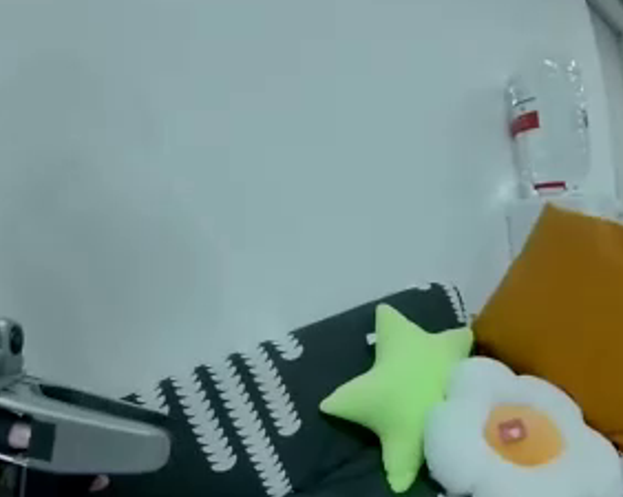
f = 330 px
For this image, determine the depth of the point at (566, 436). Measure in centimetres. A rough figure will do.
35
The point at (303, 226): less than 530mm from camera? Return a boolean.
false
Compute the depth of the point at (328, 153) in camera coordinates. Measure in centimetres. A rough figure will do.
78
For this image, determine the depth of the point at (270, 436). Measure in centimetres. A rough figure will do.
55
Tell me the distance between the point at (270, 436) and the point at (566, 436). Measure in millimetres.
517
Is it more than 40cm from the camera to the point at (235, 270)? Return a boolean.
true
